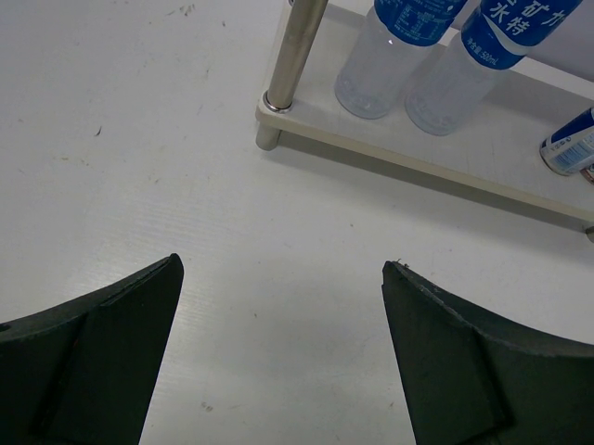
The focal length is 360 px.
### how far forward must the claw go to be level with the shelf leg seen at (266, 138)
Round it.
24 cm

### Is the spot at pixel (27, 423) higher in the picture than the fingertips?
no

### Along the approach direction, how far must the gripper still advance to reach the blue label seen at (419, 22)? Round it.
22 cm

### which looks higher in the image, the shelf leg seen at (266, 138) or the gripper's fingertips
the shelf leg seen at (266, 138)

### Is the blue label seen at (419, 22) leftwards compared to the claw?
no

